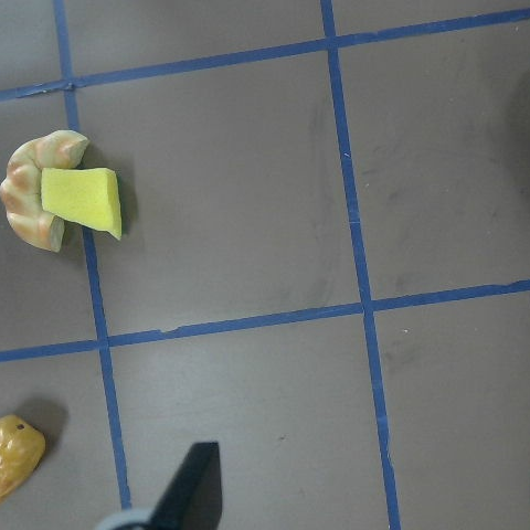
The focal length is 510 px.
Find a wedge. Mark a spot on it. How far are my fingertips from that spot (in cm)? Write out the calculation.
Where the fingertips would meet: at (374, 453), depth ≈ 16.0 cm
Wedge: at (81, 200), depth ≈ 44.4 cm
Forward = object depth − fingertip depth = 44.4 − 16.0 = 28.4 cm
Right of the fingertips ≈ -23.6 cm
Down from the fingertips ≈ -11.3 cm
Distance = √(forward² + right² + down²) = √(28.4² + (-23.6)² + (-11.3)²) = 38.6 cm
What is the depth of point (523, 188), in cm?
45.6
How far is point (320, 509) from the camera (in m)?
0.47
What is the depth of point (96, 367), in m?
0.47
